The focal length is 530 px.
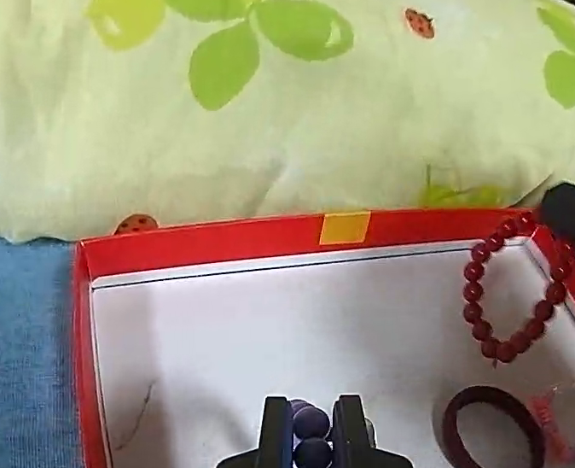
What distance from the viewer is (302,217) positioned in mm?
244

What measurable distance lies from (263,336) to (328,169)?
0.288 ft

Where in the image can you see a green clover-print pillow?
[169, 50]

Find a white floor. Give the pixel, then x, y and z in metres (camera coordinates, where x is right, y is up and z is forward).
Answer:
(237, 324), at (-0.022, -0.039, 0.224)

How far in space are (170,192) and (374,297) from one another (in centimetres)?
10.9

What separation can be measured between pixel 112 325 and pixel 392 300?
0.434 feet

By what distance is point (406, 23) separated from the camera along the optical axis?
0.25m

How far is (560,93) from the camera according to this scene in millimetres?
275

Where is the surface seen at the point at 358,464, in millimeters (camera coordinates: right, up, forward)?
(13, -44, 92)

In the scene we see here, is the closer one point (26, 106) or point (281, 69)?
point (26, 106)

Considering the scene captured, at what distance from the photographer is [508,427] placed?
20.9cm

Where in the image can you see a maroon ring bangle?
[493, 452]

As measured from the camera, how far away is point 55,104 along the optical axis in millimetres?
210

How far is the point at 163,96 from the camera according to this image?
0.22m

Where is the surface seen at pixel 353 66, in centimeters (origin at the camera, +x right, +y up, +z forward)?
(3.1, 7.9, 23.7)

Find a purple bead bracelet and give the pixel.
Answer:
(311, 465)

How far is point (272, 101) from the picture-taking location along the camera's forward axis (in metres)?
0.23

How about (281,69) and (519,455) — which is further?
(281,69)

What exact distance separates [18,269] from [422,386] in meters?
0.20

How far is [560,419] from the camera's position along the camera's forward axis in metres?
0.22

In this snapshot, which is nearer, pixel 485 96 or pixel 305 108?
pixel 305 108
